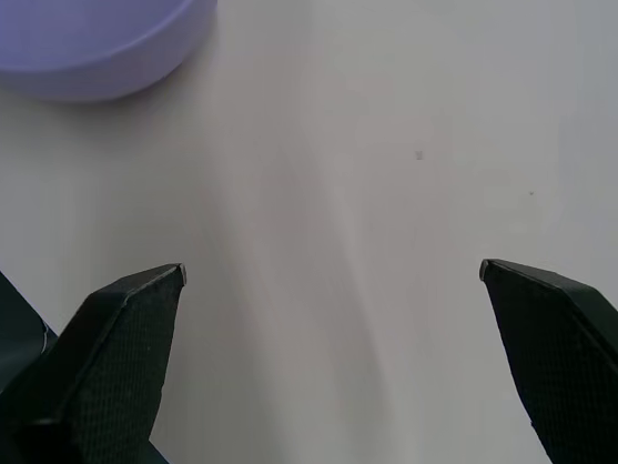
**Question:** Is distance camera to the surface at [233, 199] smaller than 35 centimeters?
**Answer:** yes

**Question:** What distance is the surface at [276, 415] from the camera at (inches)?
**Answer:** Depth: 7.2 inches.

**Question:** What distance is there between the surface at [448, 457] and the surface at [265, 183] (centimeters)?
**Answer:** It's about 14.4 centimeters.

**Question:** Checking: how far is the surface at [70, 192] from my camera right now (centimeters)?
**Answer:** Close to 19.9 centimeters.

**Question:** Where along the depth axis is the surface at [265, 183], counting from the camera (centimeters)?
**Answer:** About 21.0 centimeters.

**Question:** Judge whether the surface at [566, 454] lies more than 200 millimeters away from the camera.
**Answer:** no

